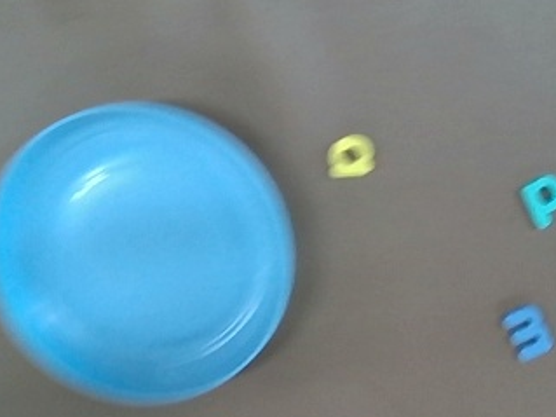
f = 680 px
Is the spot at pixel (318, 278) at less than 70 cm from the camera? Yes
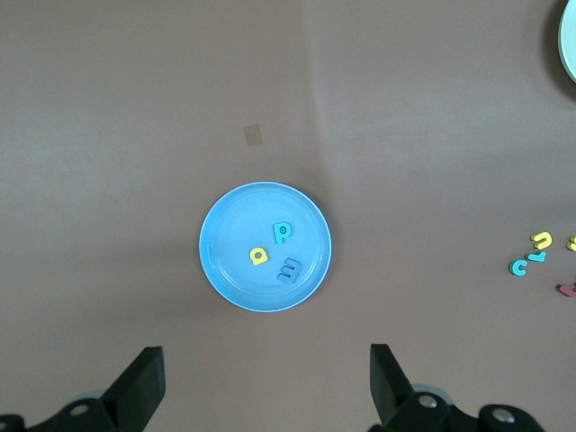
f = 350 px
Is the spot at pixel (225, 347) at less than 120 cm from the camera? Yes
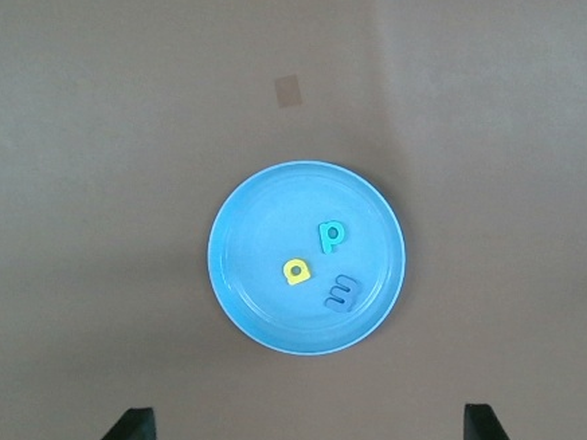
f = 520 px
Is the spot at pixel (536, 133) at less than 20 cm from the camera? No
